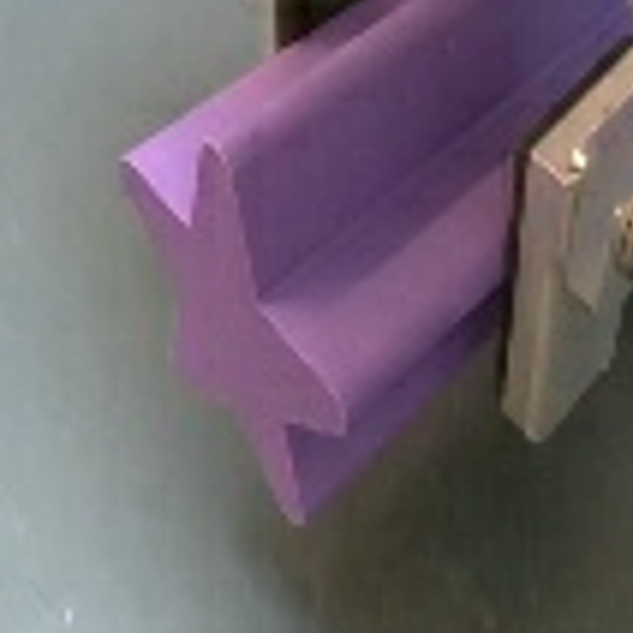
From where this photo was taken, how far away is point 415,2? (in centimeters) I'd estimate 13.2 centimeters.
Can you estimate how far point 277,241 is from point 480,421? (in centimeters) Straight line: 6.6 centimeters.
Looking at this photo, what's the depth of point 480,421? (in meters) Maybe 0.172 meters.
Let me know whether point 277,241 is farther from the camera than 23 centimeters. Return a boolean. False
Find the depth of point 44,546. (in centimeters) About 16.0 centimeters from the camera.
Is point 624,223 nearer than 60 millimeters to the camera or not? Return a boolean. False
